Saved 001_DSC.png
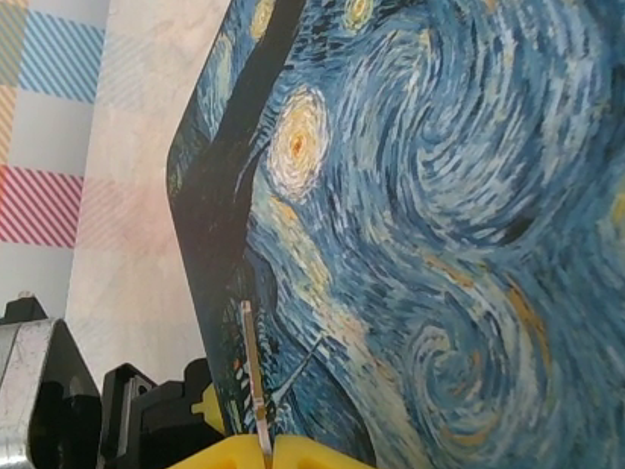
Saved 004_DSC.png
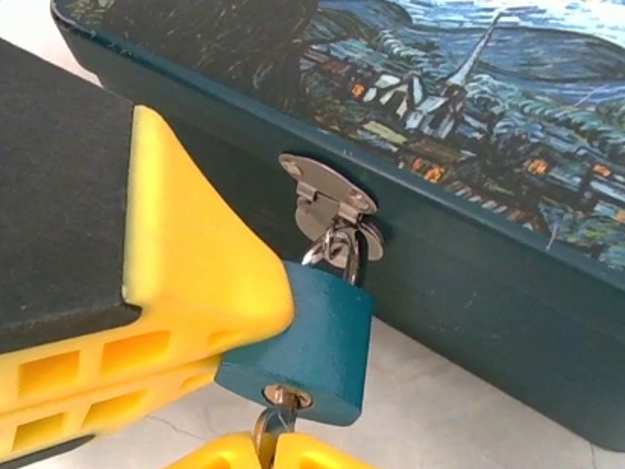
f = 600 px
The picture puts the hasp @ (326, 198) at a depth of 127 mm.
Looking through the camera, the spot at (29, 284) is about 64 mm away.
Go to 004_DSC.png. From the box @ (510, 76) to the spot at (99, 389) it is 94 mm.
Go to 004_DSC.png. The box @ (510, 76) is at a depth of 119 mm.
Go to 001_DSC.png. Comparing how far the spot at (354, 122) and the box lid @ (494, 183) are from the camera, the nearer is the box lid @ (494, 183).
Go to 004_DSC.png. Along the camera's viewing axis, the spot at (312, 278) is 108 mm out.
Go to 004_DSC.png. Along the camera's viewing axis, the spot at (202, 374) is 100 mm out.
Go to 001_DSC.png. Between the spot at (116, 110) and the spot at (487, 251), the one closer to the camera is the spot at (487, 251).
